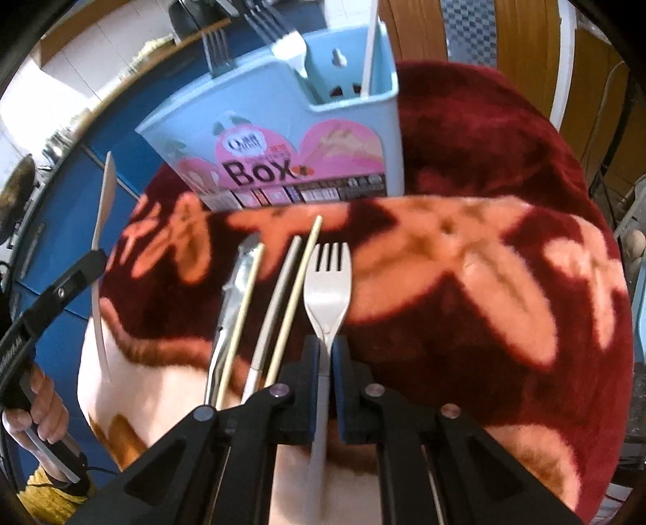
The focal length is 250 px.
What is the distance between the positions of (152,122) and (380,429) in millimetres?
218

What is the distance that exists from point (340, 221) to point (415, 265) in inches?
2.26

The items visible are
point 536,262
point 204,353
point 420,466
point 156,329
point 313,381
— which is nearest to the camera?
point 420,466

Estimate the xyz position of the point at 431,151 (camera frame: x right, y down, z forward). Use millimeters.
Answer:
(90, -108, 173)

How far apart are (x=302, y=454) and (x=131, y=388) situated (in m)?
0.176

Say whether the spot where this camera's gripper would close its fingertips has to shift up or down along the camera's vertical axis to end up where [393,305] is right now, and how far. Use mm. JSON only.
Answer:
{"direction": "up", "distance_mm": 23}

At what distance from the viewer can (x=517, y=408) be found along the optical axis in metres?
0.082

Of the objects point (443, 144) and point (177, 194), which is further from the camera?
point (177, 194)

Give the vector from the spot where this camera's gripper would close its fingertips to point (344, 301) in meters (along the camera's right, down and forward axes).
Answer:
(0.010, -0.025, 0.002)

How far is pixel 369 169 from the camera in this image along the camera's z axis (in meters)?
0.143

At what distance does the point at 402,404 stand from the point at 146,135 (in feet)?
0.760

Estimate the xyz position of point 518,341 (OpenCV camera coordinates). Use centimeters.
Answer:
(10.1, 3.1, 9.6)

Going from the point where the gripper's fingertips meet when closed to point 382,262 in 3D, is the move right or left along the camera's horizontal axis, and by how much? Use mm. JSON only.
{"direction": "right", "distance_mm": 33}

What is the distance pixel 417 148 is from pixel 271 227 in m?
0.139

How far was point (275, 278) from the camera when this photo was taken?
0.155 m

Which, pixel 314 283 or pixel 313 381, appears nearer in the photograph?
pixel 313 381

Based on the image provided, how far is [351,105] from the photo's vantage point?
0.102 metres

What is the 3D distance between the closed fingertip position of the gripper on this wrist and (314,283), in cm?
3.6

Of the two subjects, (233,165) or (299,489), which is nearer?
(299,489)

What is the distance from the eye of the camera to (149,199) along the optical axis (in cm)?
29.8

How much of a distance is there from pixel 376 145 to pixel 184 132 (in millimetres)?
126

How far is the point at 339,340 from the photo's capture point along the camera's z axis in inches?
4.54

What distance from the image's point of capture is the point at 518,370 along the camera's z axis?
0.295 ft

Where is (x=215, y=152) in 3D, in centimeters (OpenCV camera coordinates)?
(-7.4, -8.8, 14.2)

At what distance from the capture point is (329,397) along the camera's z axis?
11.6 centimetres

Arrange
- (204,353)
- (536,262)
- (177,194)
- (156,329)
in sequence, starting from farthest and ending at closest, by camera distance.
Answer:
(177,194) → (156,329) → (204,353) → (536,262)

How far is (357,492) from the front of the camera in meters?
0.090
